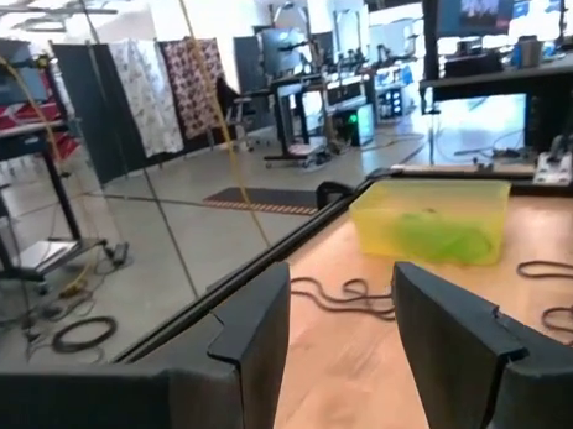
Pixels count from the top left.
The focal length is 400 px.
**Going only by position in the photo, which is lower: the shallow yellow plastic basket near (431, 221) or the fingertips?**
In the photo, the fingertips appear lower than the shallow yellow plastic basket near (431, 221).

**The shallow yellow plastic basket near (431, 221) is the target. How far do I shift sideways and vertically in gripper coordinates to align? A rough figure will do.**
Go 13 cm to the right and 11 cm down.

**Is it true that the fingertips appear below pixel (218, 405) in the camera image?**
No.

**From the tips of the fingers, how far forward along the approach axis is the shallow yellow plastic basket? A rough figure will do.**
About 35 cm.

